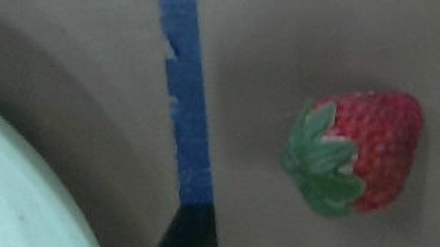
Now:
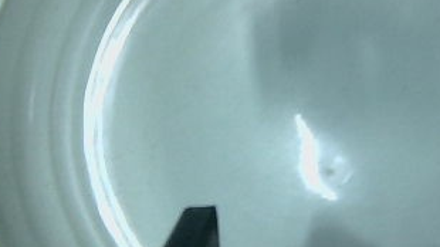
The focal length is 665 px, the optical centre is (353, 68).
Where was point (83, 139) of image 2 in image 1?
out of view
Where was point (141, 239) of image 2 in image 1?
out of view
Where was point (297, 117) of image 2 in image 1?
out of view
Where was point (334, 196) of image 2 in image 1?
out of view
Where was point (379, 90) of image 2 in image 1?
out of view
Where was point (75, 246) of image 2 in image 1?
out of view
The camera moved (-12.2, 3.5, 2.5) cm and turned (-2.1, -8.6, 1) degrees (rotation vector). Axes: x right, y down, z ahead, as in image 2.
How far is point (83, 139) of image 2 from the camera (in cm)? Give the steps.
Match in image 1: out of view, so can't triangulate
Depth by eye ≈ 19.3 cm
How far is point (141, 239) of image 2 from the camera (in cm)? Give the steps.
Match in image 1: out of view, so can't triangulate
Depth by eye ≈ 20.6 cm
